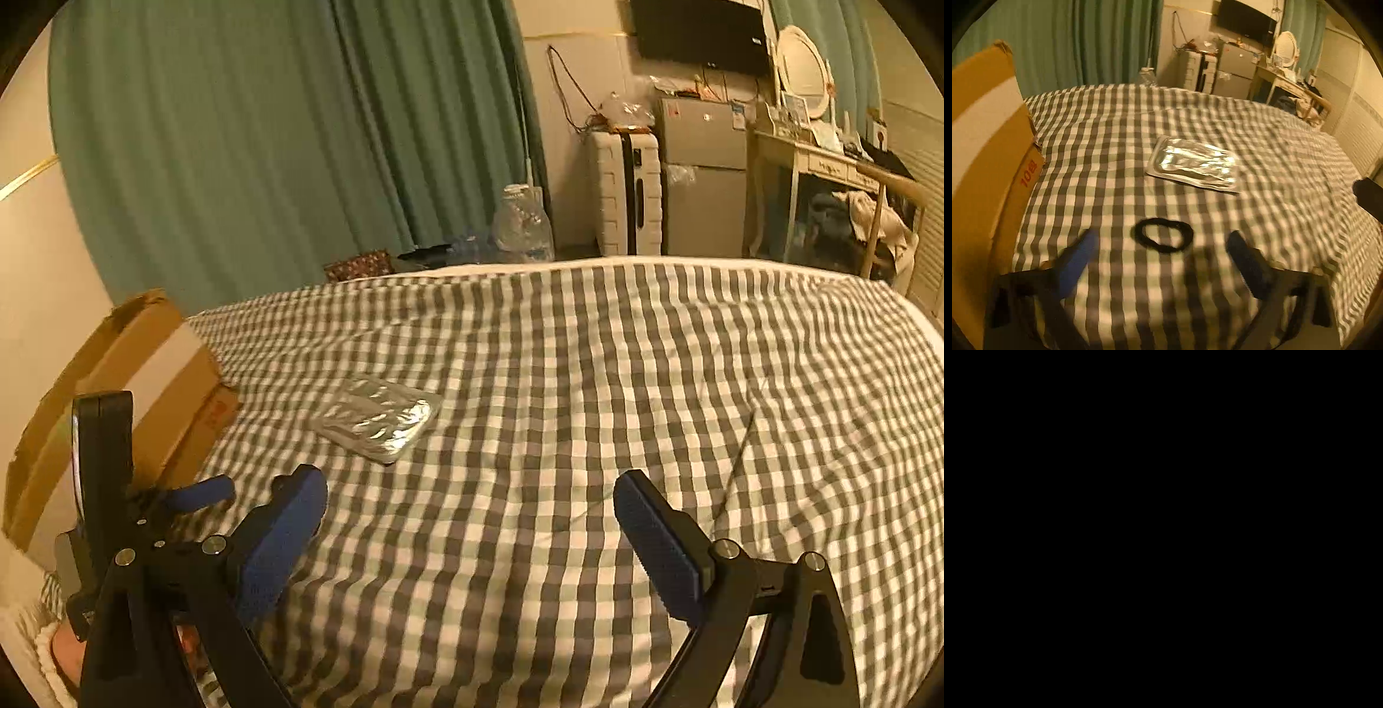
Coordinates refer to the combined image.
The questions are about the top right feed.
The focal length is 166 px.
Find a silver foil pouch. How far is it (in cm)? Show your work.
Location: (1193, 163)
Edges: (1151, 153), (1235, 173)
Size in pixels = √((1235 - 1151)² + (173 - 153)²) = 86 px
Actual size ≈ 9.0 cm
Depth = focal length × actual size / size in pixels = 166 × 9.0 / 86 = 17.4 cm
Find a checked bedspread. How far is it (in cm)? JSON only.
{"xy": [1262, 150], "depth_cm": 19.8}
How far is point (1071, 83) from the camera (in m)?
1.29
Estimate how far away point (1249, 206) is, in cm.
13.8
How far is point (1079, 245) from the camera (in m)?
0.08
